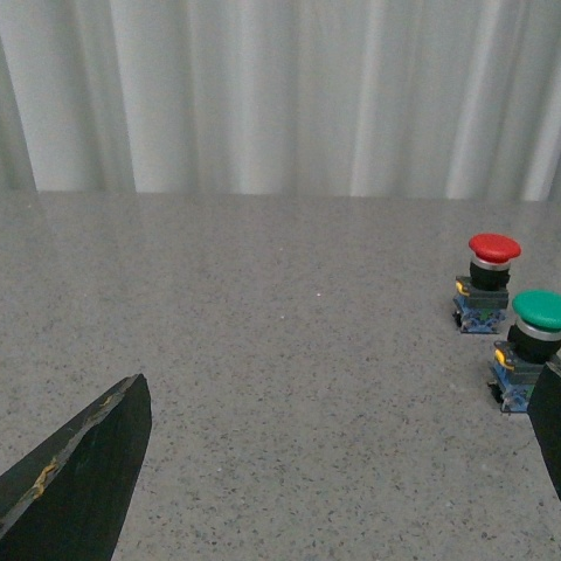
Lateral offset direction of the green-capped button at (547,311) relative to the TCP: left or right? Right, that's it.
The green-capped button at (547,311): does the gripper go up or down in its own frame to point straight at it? You'd move down.
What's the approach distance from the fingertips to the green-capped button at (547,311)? I'd say 152 millimetres.
